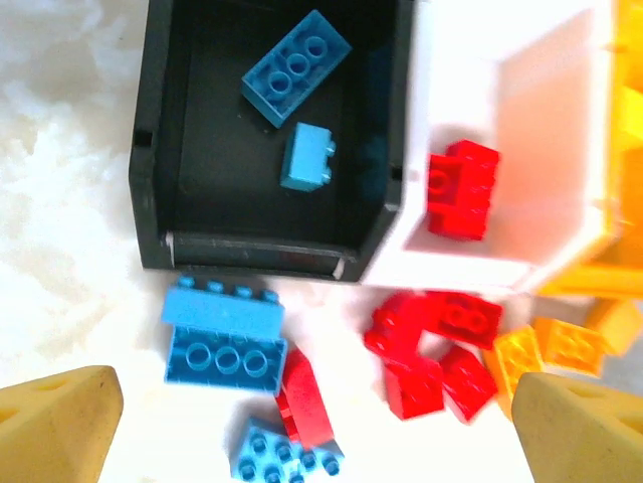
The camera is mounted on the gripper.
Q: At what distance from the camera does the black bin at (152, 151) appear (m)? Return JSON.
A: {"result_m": 0.160}
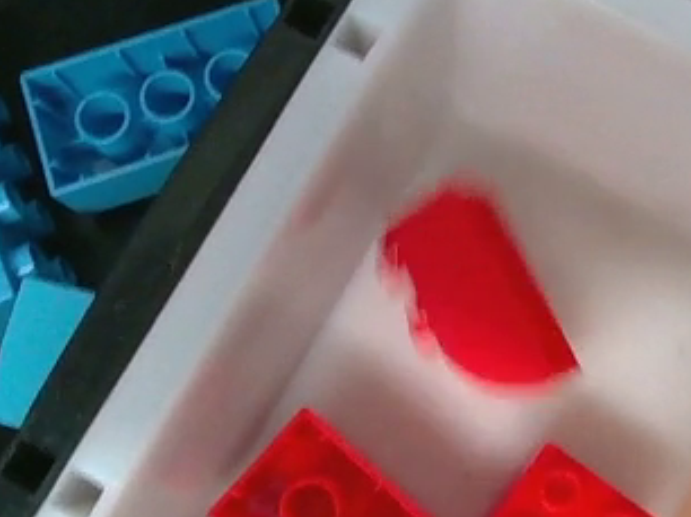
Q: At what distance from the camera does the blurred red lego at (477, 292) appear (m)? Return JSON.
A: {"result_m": 0.194}
